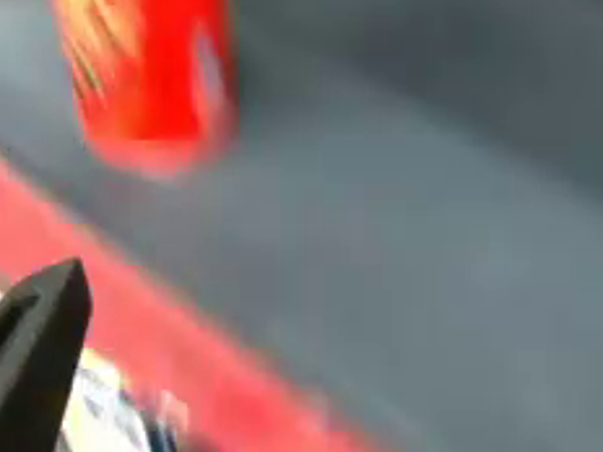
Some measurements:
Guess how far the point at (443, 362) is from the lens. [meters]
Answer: 0.284
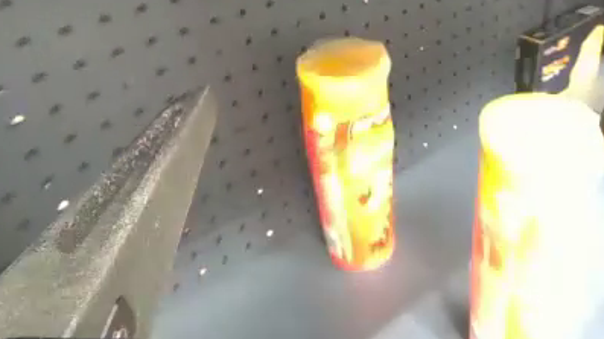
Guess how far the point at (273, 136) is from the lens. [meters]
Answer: 0.470
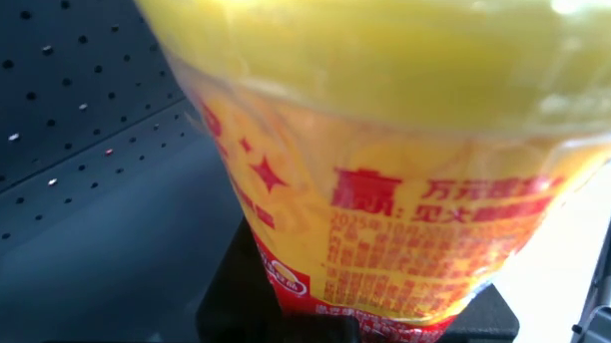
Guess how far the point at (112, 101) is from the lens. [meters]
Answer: 0.282
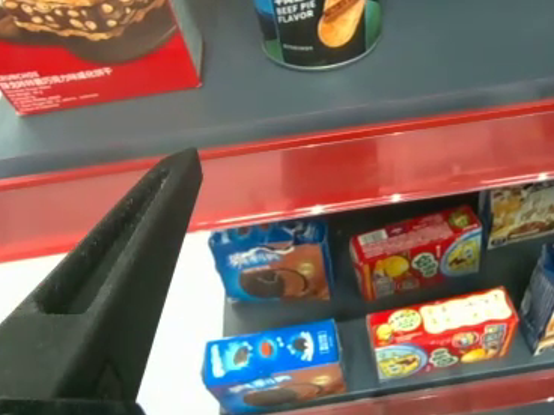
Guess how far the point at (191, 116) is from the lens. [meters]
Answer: 0.236
